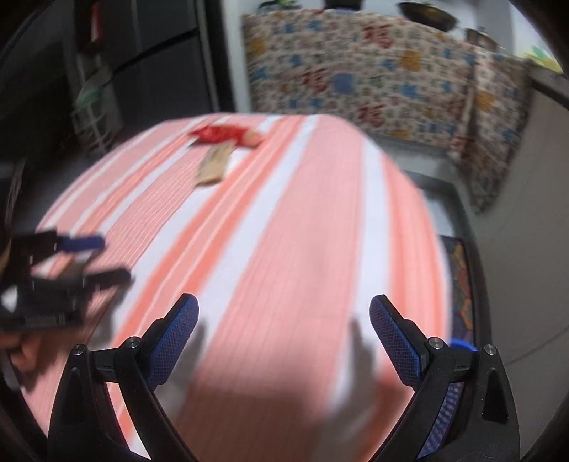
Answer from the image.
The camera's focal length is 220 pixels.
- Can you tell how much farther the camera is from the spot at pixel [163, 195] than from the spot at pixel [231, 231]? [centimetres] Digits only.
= 4.8
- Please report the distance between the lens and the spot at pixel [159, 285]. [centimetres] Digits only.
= 15.4
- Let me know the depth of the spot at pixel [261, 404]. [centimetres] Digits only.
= 9.7
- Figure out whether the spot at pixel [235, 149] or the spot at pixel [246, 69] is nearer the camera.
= spot at pixel [235, 149]
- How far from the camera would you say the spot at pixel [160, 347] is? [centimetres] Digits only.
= 6.8
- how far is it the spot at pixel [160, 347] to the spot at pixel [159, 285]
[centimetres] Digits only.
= 10.0
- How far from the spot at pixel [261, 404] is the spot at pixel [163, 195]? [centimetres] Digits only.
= 24.3
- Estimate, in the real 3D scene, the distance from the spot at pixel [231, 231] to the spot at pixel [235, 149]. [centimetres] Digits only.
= 16.6
